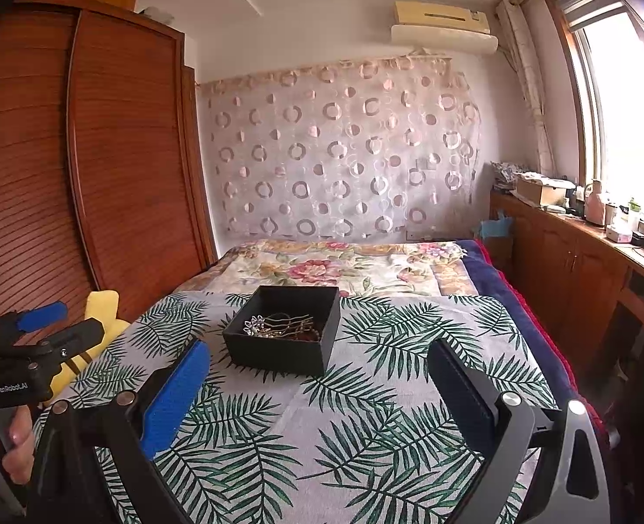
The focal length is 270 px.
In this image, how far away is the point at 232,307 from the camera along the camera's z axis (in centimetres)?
47.6

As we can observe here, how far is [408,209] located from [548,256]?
3.906 ft

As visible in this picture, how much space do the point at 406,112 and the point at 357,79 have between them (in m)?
0.465

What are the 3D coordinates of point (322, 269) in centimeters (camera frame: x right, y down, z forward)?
(0.1, 3.7, 130.2)

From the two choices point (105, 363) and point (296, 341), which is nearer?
point (296, 341)

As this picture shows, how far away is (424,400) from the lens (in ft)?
0.822

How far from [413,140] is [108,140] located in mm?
1990

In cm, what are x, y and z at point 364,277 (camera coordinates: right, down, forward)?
(18.7, 7.0, 117.2)

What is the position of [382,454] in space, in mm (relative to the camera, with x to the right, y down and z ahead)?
(56, 178, 198)

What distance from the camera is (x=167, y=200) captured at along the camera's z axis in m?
1.147

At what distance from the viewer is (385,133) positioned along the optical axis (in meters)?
1.893

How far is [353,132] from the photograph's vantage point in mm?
1935

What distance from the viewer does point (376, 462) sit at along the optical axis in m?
0.191

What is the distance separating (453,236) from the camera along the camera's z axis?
2.067 metres

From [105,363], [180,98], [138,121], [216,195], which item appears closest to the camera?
[105,363]

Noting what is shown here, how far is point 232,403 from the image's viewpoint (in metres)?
0.271

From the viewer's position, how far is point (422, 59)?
1.587 metres

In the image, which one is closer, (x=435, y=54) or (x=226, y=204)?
(x=435, y=54)

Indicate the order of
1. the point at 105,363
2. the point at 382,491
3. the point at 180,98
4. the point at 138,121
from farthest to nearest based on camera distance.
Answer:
the point at 180,98
the point at 138,121
the point at 105,363
the point at 382,491

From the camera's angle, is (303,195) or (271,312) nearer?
(271,312)

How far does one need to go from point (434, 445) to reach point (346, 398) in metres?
0.112

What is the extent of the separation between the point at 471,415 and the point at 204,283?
3.902ft

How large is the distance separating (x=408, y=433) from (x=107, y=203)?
1.141 metres
